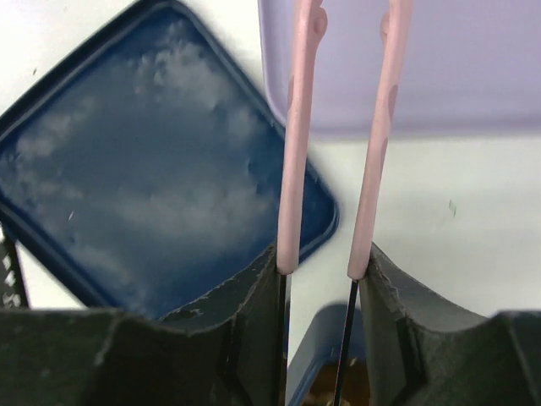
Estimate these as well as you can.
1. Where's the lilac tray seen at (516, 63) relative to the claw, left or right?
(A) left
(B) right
(B)
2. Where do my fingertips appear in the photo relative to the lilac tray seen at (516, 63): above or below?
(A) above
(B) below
(B)
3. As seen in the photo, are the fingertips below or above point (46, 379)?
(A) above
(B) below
(A)
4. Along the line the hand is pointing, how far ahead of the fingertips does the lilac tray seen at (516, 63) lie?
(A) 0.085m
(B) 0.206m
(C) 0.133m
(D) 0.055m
(C)
